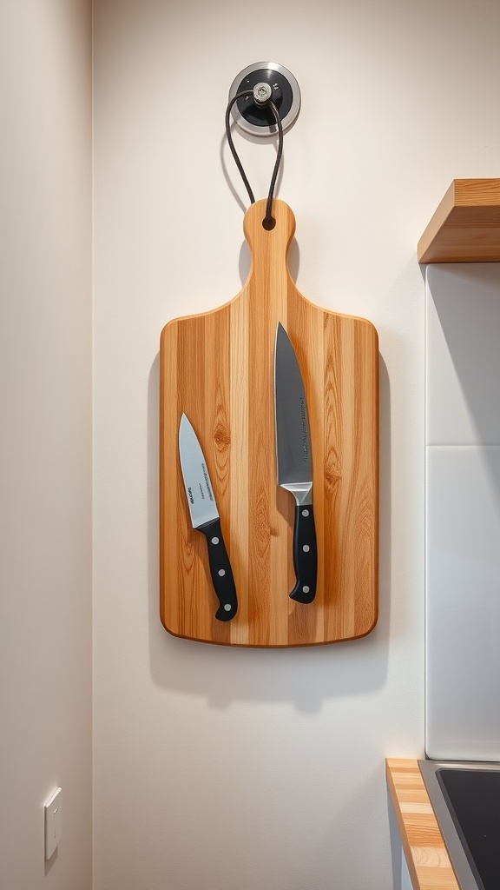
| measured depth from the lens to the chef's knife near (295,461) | 964 millimetres |
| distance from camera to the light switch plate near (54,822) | 869 millimetres |
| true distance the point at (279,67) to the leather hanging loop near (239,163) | 126 millimetres |
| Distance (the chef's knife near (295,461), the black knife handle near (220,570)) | 150 millimetres |
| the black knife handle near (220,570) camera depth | 958 millimetres |
